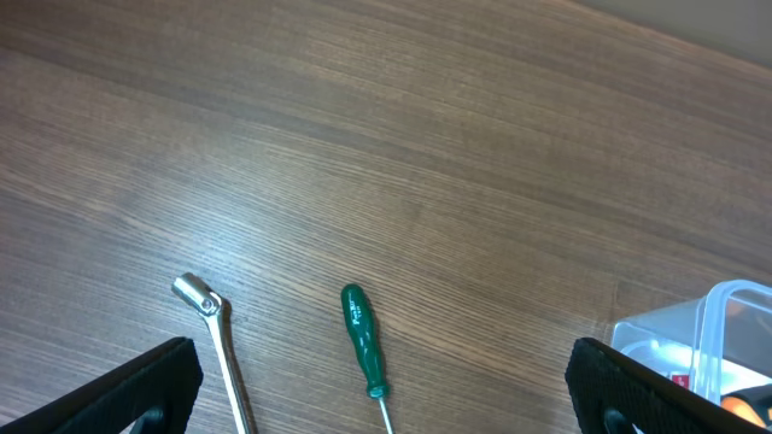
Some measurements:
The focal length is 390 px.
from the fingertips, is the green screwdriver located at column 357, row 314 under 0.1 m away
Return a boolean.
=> false
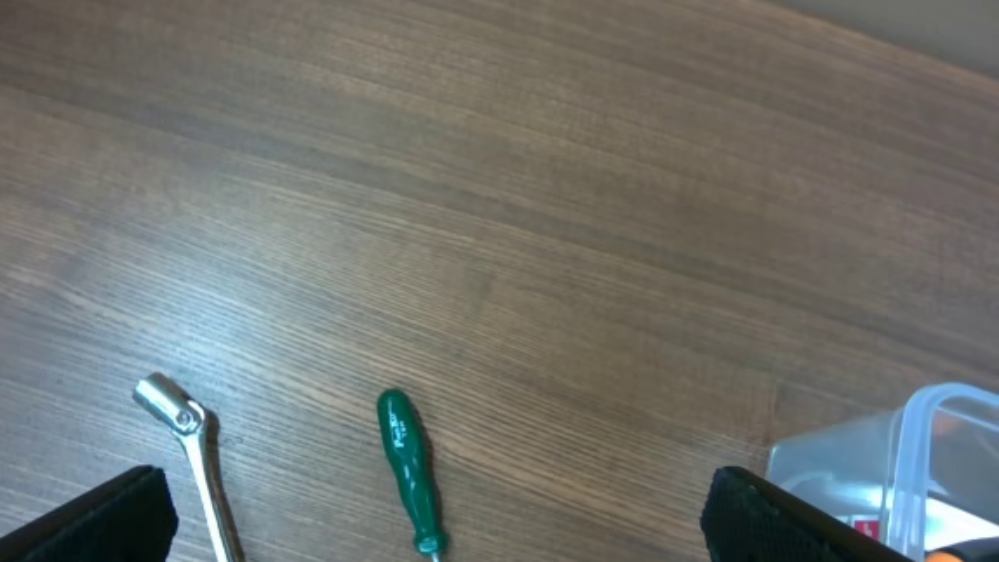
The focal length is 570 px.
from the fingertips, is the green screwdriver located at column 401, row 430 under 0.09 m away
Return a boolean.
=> false
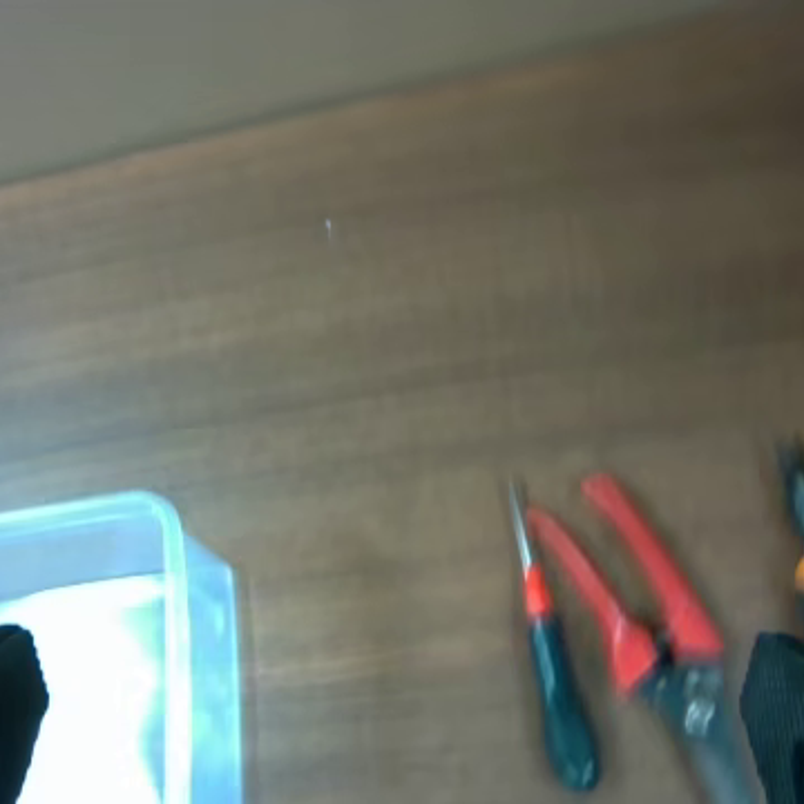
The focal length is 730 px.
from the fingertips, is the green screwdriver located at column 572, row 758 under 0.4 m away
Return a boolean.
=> true
